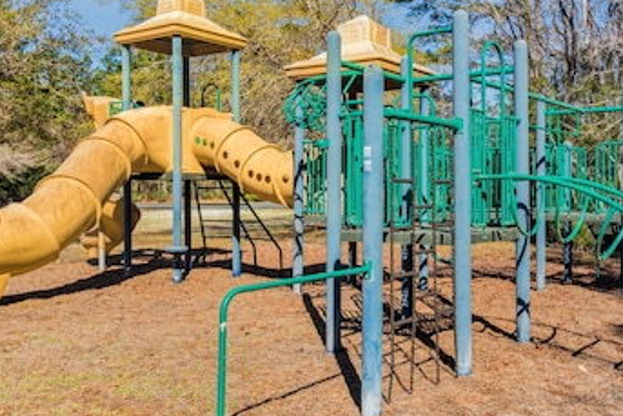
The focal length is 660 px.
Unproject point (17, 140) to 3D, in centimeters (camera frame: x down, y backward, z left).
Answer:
(-212, -2178, 902)

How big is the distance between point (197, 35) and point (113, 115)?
2.05 m

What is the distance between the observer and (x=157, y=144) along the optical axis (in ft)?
34.9

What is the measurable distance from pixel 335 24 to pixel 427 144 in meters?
15.3

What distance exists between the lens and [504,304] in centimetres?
877

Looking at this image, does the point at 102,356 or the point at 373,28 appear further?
the point at 373,28

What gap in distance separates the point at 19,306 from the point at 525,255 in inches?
257

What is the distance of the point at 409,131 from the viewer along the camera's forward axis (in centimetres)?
550

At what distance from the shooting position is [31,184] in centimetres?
3712

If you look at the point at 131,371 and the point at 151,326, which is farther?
the point at 151,326

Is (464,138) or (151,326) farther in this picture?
(151,326)

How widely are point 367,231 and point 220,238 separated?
1593cm

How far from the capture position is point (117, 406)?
503 centimetres

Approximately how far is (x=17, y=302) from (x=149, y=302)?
1.69 metres

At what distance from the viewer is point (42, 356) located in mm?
6483

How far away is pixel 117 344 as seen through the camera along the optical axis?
6962mm

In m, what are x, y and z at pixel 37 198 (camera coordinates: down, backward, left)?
(-0.12, -8.55, 3.30)

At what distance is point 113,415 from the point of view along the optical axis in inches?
190

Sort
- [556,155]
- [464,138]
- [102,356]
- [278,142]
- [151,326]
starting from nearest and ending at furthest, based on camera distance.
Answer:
1. [464,138]
2. [102,356]
3. [151,326]
4. [556,155]
5. [278,142]

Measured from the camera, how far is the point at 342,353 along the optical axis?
20.8ft

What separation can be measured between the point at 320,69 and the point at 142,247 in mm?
7889

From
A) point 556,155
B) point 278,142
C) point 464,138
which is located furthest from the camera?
point 278,142

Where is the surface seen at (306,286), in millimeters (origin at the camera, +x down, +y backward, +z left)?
(1191, -10237, 54)
